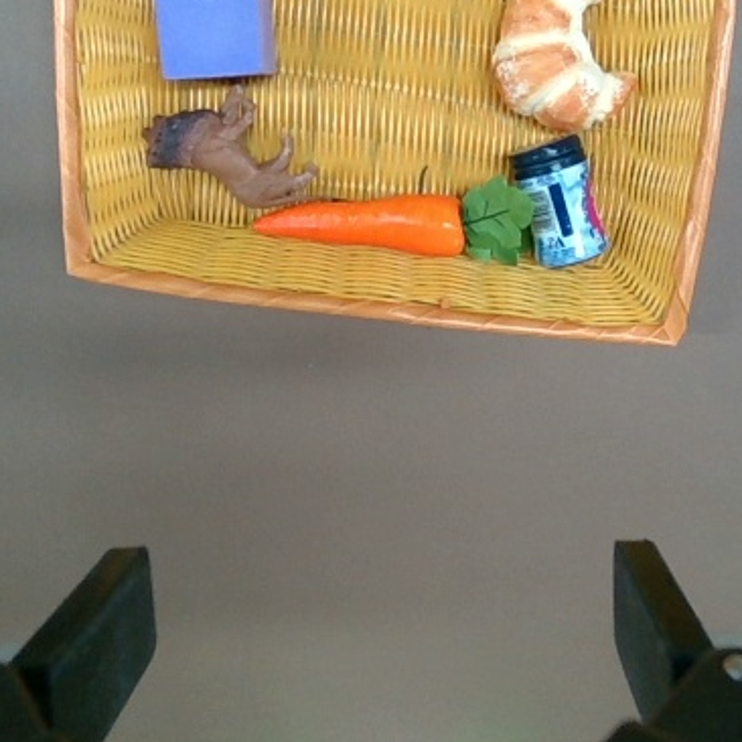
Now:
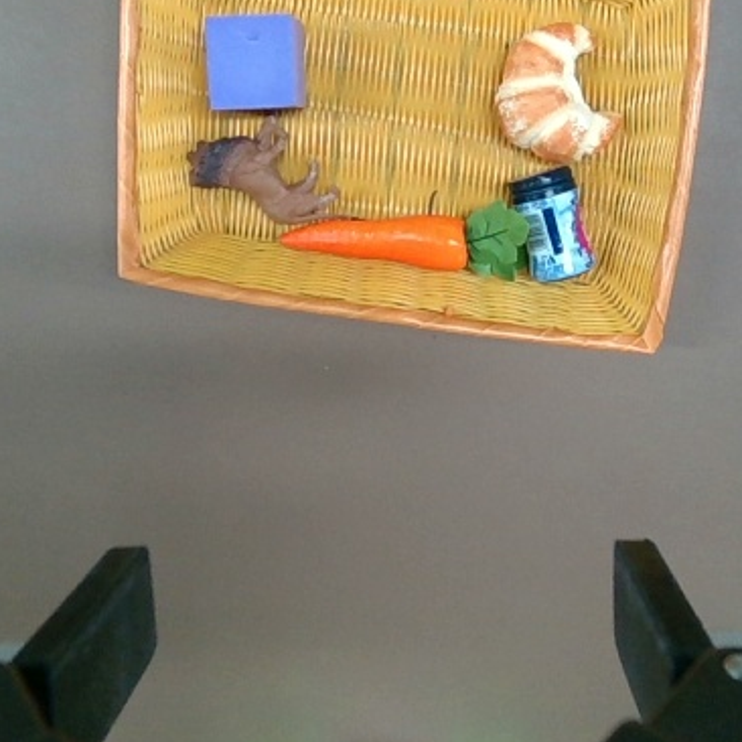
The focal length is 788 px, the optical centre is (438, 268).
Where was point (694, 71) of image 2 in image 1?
[722, 22]
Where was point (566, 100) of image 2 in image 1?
[574, 59]
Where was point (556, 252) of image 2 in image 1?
[565, 233]
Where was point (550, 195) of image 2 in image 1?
[557, 169]
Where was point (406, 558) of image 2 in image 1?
[404, 569]
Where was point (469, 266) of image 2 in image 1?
[466, 251]
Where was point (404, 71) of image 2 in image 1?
[387, 30]
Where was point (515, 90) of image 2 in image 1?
[515, 49]
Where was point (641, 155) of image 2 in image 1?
[659, 120]
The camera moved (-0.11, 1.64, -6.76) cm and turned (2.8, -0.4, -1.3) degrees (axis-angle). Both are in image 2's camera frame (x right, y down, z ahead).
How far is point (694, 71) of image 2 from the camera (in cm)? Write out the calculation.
Same point in image 1: (722, 22)
Lens distortion: small
Corrected for the turn = (722, 22) rotated by (-2.8, 0.4, 1.3) degrees = (729, 70)
Shift in x = 729 − 694 = 35 px
Pixels from centre = 729 − 438 = 291 px
Depth = (focal length × move right − pixels from centre × move ahead) / shift = (788 × (-0.11) − 291 × (-6.76)) / 35 = (-86.68 − (-1967.16)) / 35 = 1880.48 / 35 = 53.7 cm
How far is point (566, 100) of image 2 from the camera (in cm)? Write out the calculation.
Same point in image 1: (574, 59)
Lens distortion: small
Corrected for the turn = (574, 59) rotated by (-2.8, 0.4, 1.3) degrees = (582, 103)
Shift in x = 582 − 566 = 16 px
Pixels from centre = 582 − 438 = 144 px
Depth = (focal length × move right − pixels from centre × move ahead) / shift = (788 × (-0.11) − 144 × (-6.76)) / 16 = (-86.68 − (-973.44)) / 16 = 886.76 / 16 = 55.4 cm
